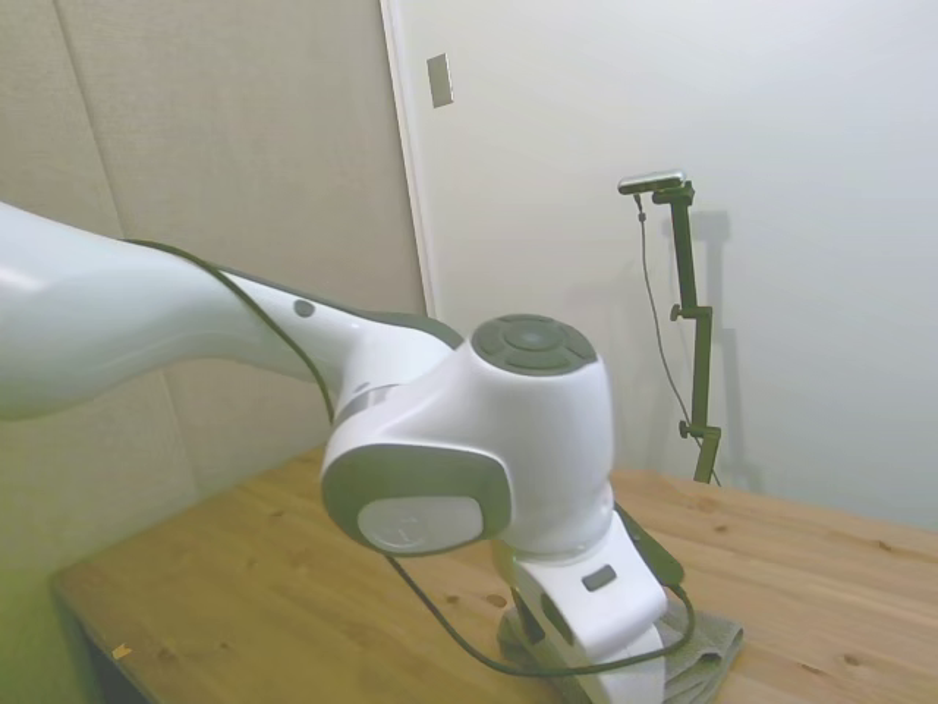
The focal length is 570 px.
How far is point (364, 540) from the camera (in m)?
0.34
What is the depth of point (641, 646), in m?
0.35
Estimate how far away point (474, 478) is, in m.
0.31
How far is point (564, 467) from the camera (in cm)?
32.0
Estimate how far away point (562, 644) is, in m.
0.41
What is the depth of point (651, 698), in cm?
36.2
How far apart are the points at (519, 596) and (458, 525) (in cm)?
22.4
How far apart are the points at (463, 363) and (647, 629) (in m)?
0.20
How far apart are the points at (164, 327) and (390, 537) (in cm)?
17.9
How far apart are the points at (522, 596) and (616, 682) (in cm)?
15.9
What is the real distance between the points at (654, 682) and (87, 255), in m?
0.41
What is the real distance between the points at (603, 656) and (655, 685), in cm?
4.7
